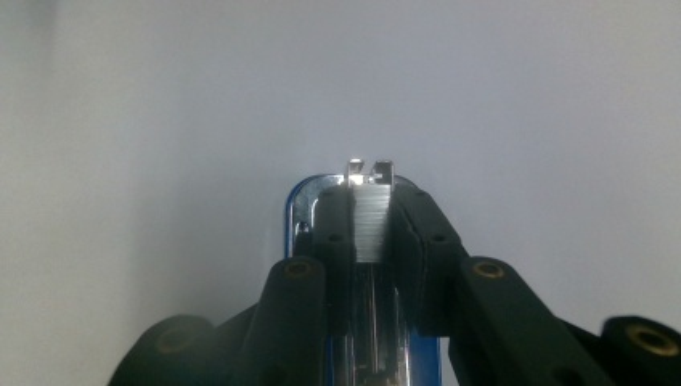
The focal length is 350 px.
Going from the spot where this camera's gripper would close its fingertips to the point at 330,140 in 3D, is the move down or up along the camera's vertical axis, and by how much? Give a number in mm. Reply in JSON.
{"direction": "up", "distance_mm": 32}

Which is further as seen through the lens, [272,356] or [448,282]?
[448,282]

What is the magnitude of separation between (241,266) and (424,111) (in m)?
0.107

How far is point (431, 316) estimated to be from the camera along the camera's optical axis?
0.249 ft

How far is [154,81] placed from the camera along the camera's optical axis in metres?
0.160

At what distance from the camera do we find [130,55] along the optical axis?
6.42 inches

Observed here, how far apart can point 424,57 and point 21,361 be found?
208mm

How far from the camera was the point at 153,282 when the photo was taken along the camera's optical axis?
0.440 ft

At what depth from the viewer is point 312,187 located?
120mm

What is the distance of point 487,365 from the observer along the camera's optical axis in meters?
0.056

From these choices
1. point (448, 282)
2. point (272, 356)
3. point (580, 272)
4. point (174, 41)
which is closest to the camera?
point (272, 356)

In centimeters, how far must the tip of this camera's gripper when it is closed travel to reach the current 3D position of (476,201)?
6.6

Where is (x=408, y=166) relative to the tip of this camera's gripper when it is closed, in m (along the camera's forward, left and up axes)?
(0.044, -0.022, 0.020)

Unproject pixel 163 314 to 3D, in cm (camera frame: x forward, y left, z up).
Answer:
(13.1, 6.7, -4.6)

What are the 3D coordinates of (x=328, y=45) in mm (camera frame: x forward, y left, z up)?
(172, 5, 73)

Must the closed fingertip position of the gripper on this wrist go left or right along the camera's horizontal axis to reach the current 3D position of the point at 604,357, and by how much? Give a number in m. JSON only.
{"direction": "right", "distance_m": 0.035}

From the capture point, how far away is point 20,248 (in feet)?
0.441

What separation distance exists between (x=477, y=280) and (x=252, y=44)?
15.3 centimetres

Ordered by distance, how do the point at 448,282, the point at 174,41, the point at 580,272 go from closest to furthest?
the point at 448,282, the point at 580,272, the point at 174,41

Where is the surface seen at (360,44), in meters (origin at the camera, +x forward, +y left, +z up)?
(0.174, -0.011, 0.075)

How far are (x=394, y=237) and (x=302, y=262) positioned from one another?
0.095ft

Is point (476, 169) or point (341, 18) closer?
point (476, 169)

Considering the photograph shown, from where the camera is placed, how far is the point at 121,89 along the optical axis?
6.20 inches

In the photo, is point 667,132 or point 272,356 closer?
point 272,356

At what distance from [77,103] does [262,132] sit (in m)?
0.083

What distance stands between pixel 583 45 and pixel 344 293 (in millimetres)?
196

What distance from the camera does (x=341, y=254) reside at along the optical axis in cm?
7.5
